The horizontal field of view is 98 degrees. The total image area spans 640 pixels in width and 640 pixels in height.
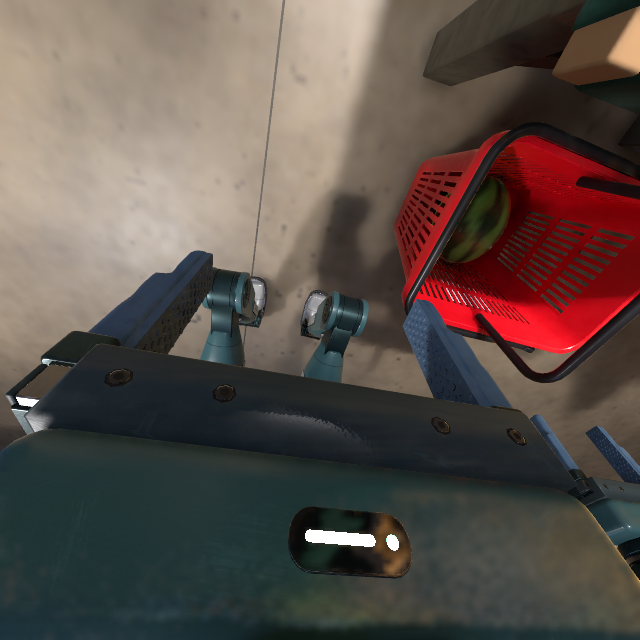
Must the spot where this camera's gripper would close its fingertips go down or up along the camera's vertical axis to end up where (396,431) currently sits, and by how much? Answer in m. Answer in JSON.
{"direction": "down", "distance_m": 0.040}

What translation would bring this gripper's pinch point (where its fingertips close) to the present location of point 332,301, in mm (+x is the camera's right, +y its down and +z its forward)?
(33, -31, 530)

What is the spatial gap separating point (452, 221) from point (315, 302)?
0.658 metres

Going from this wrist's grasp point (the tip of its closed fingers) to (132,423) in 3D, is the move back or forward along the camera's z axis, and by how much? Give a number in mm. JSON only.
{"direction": "back", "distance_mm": 104}

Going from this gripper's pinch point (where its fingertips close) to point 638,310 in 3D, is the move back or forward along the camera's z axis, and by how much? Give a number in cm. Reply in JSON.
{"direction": "forward", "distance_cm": 23.1}

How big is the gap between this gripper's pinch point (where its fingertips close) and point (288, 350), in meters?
1.169

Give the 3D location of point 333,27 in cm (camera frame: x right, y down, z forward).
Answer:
(3.4, -73.6, 68.9)

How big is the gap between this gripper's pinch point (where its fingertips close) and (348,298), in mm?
548

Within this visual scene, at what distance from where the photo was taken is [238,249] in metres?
1.016

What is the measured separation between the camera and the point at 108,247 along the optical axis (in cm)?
100.7

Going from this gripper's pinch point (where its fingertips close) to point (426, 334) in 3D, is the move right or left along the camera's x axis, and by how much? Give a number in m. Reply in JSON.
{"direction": "right", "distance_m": 0.055}

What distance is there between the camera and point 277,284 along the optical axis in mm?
1100

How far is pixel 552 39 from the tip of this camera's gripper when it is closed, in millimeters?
558

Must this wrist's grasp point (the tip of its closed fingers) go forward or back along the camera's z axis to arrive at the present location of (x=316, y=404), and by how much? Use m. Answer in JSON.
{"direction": "back", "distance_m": 0.091}

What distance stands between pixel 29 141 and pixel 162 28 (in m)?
0.530

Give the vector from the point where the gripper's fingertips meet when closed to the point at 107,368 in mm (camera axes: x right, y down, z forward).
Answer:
(-41, 25, -96)

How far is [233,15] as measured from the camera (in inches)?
26.60

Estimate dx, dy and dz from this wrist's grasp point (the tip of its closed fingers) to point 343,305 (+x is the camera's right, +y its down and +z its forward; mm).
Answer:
(60, -21, 525)

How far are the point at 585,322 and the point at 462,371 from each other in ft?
2.741

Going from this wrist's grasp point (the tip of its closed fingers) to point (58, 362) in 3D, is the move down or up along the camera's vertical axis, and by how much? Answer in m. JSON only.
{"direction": "down", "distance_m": 0.025}
